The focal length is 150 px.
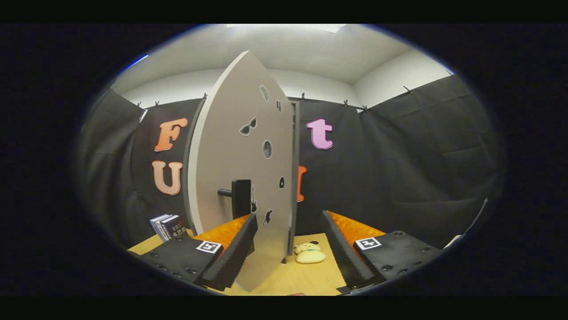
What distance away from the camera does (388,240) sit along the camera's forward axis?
0.226 ft

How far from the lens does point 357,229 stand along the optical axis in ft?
0.337

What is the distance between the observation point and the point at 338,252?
0.088 metres

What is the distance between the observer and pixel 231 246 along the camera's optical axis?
85 mm

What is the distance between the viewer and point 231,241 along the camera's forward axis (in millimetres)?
91

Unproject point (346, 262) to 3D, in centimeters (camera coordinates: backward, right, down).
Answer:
(-7.0, 3.9, 7.4)

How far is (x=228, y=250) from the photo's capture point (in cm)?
7.7

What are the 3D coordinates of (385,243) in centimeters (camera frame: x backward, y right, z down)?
(-6.6, 6.5, 5.9)

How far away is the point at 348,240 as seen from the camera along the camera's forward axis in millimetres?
90

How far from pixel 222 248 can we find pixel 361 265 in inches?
3.55

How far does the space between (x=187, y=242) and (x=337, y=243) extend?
0.363ft

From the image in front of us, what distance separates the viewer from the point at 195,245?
6.8 cm
